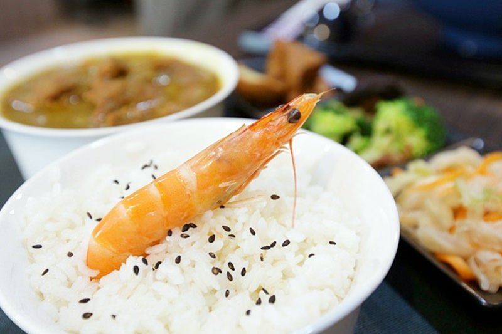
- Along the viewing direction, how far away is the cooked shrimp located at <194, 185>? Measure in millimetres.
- Maybe 232 mm.
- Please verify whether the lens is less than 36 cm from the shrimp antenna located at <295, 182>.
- yes
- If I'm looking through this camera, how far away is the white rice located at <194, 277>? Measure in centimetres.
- Approximately 22.2 cm.
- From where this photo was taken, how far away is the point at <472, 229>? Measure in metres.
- It's 0.279 m away.
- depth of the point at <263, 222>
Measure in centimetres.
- Looks like 23.6 cm.
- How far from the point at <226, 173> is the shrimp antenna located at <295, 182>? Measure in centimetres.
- Somewhere around 2.5 cm.
